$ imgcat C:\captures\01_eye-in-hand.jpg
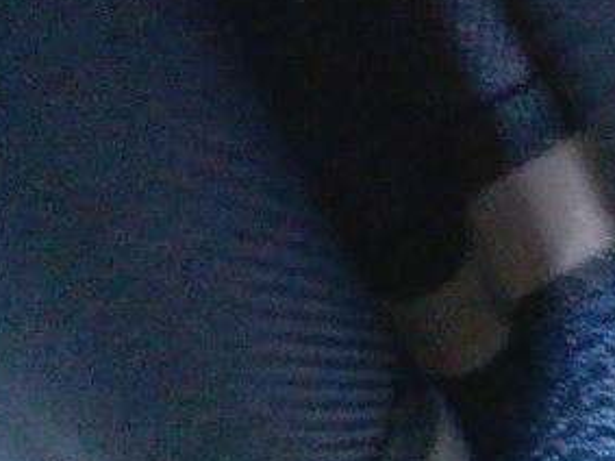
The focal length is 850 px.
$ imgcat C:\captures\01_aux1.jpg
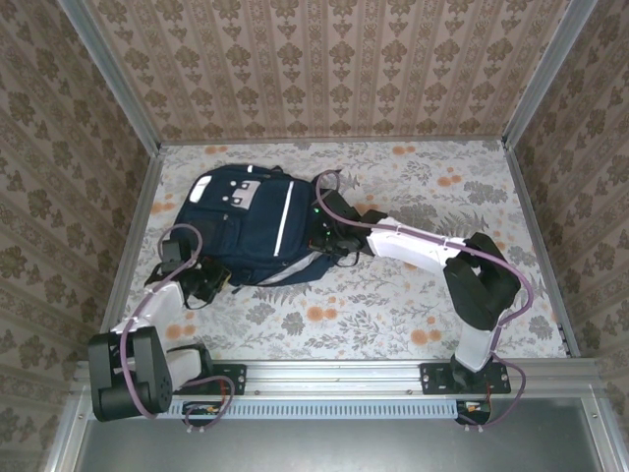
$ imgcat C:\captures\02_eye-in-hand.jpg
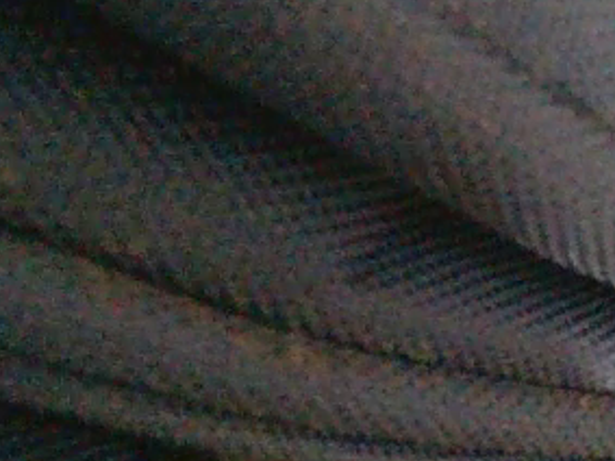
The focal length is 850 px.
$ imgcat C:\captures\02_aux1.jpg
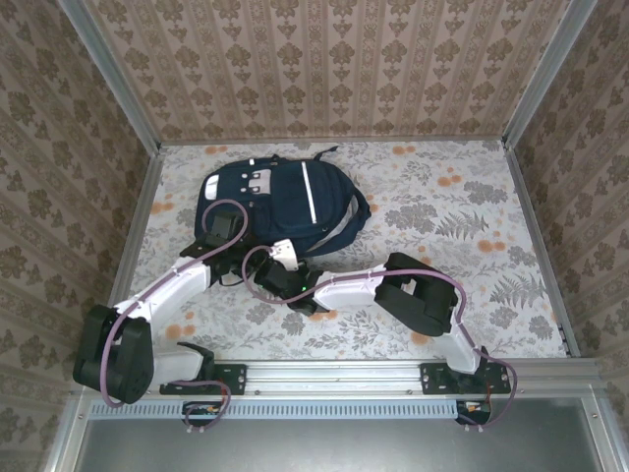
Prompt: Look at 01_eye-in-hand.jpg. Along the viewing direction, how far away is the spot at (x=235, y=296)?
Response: About 5.4 cm

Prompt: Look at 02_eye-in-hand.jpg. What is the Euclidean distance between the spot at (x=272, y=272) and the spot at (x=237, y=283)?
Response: About 0.3 cm

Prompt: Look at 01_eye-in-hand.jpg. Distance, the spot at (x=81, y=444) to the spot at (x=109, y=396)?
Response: About 0.4 cm

